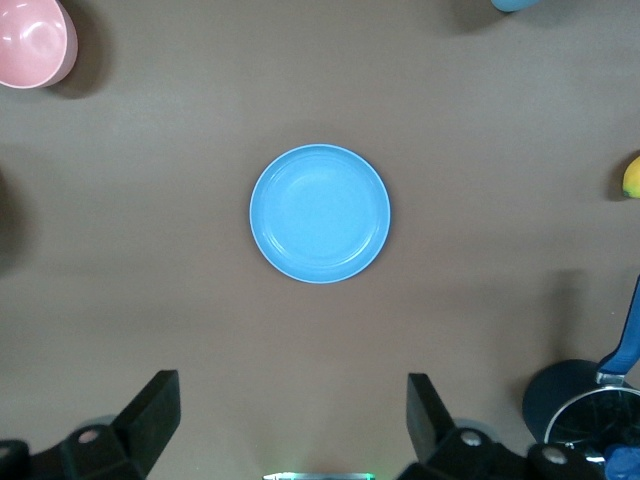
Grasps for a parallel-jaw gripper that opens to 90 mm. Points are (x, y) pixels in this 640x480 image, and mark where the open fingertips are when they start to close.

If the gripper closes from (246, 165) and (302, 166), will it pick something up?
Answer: No

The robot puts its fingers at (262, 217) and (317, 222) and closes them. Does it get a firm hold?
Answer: No

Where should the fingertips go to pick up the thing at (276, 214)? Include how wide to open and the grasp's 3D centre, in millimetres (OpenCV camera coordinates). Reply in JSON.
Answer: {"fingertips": [[248, 190], [306, 209]], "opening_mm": 89, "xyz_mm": [-66, -61, 570]}

